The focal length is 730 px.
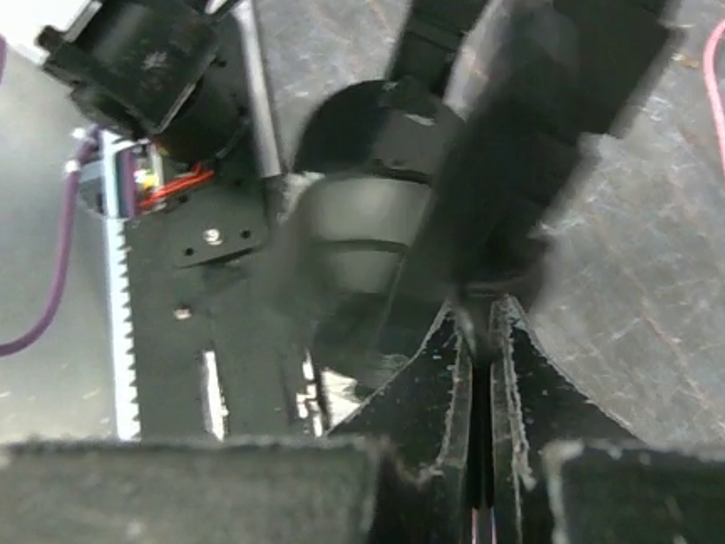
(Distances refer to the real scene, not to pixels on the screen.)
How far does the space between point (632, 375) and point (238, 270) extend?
261mm

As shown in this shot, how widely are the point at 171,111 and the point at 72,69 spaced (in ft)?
0.179

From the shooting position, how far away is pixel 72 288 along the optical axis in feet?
1.757

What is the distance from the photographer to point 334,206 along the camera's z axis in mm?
187

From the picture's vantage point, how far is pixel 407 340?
0.618 ft

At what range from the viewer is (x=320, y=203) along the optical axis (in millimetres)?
190

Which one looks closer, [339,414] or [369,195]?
[369,195]

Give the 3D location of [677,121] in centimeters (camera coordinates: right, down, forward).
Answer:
(20.4, -9.8, 44.0)

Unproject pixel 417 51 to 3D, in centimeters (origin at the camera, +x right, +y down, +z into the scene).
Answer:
(2.0, -8.1, 26.1)

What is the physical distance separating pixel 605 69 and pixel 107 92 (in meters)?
0.335

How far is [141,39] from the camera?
0.404 metres

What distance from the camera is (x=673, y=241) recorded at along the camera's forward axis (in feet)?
1.375

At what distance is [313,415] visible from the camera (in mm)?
457

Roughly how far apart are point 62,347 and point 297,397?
0.558ft

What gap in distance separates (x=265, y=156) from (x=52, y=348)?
0.618 ft

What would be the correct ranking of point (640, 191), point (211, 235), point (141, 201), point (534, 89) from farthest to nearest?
point (141, 201) > point (211, 235) > point (640, 191) > point (534, 89)

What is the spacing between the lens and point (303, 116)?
0.526m

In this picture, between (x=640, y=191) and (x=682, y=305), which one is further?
(x=640, y=191)

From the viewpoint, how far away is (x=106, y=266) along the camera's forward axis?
533mm

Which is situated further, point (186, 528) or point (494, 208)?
point (494, 208)

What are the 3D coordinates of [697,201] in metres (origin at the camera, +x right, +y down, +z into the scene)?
(0.208, -0.043, 0.421)

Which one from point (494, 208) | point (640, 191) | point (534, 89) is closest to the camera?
point (534, 89)
